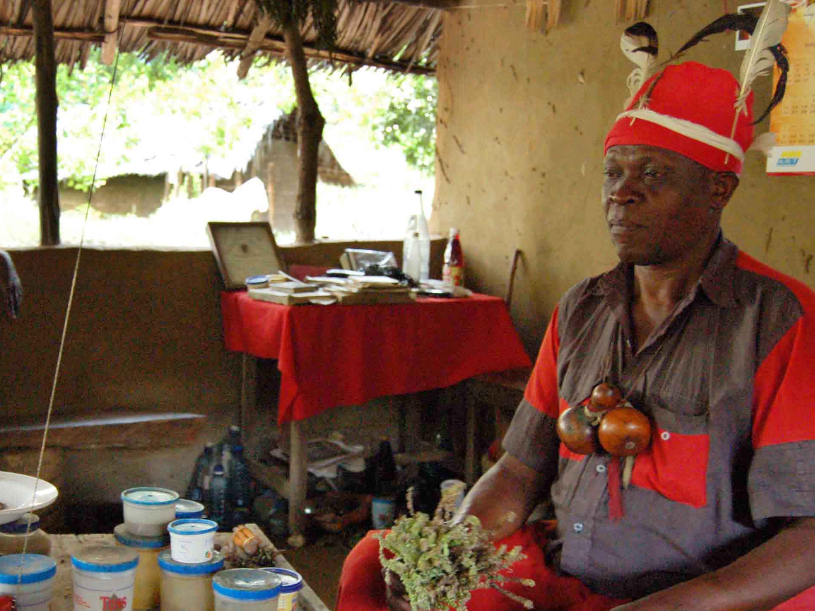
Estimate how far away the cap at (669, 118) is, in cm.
129.0
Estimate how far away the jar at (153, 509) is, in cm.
135.9
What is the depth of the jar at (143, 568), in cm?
135.5
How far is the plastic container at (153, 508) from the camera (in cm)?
135.9
